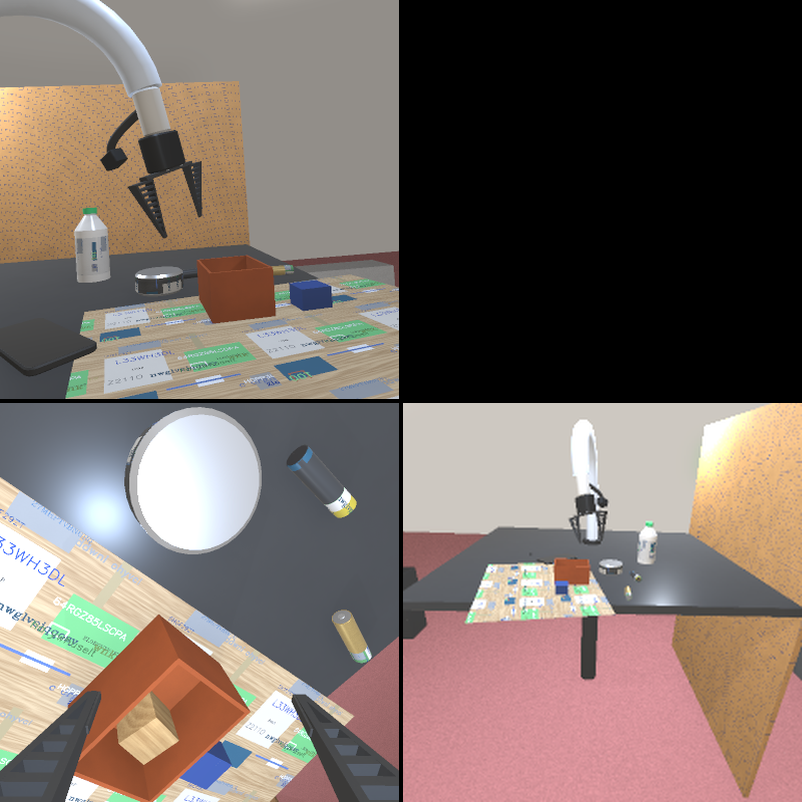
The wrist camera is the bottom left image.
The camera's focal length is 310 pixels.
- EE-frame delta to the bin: left: 0.5 centimetres / down: 10.0 centimetres / forward: 11.6 centimetres
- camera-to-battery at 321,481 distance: 22.5 centimetres
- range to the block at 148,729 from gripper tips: 12.4 centimetres
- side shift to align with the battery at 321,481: right: 9.6 centimetres
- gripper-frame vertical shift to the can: up: 9.2 centimetres
